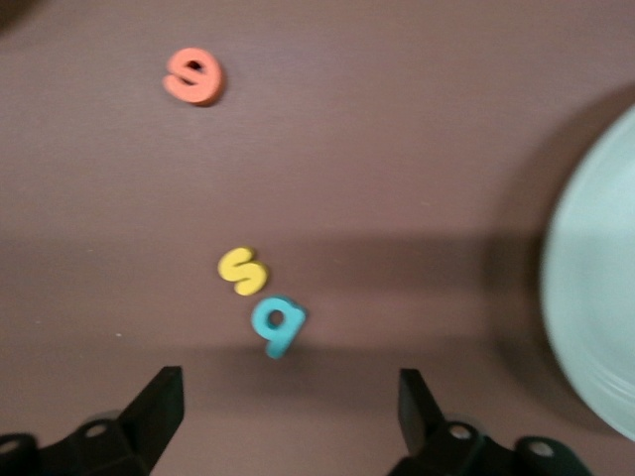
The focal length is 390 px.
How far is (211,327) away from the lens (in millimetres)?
217

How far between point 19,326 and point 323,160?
199mm

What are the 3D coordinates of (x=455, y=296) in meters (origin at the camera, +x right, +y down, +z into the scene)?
(0.074, 0.031, 0.208)

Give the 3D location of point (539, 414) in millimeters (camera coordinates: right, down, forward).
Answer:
(125, 100, 217)

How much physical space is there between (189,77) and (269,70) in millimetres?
40

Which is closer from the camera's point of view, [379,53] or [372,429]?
[379,53]

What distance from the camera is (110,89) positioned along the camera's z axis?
7.79 inches

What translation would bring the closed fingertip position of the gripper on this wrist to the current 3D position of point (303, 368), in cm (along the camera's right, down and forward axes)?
(0.1, 1.4, 5.5)

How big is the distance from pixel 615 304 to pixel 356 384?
0.144m

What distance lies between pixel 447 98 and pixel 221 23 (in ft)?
0.394

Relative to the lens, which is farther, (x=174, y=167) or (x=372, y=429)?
(x=372, y=429)

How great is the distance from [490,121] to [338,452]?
20.4cm

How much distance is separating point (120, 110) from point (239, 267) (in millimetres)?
103

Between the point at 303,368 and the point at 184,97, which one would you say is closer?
the point at 184,97

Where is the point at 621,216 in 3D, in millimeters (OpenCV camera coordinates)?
(152, -12, 191)

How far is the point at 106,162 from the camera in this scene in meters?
0.204

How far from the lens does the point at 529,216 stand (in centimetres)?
20.0

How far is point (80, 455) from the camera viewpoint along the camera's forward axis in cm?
9.7

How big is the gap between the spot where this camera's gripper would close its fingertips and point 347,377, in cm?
6.4

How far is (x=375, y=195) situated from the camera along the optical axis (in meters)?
0.202

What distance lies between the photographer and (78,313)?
0.713 ft

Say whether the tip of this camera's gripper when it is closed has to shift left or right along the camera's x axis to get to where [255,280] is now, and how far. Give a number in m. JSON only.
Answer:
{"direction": "left", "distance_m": 0.023}

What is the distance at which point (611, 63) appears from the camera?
0.614 ft

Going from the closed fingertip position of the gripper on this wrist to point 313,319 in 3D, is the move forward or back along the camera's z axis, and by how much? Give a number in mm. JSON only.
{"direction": "forward", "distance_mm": 50}

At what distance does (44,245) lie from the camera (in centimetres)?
21.2
